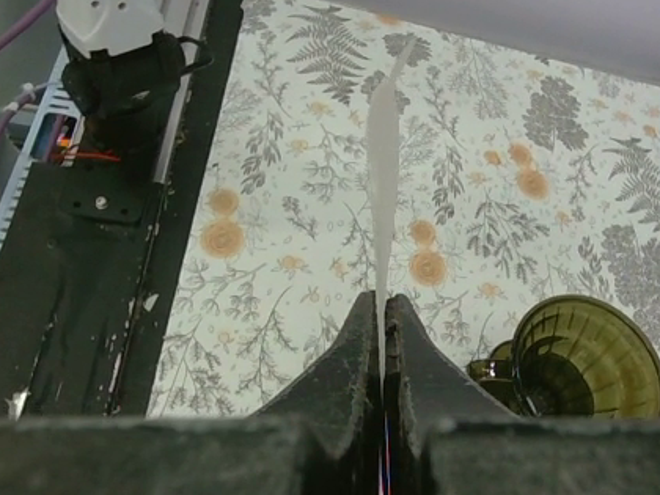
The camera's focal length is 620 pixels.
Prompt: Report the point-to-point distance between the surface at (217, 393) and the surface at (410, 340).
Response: 0.439 metres.

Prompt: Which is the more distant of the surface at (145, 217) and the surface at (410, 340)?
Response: The surface at (145, 217).

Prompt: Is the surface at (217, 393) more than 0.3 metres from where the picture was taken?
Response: Yes.

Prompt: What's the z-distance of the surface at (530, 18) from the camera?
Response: 0.819 metres.

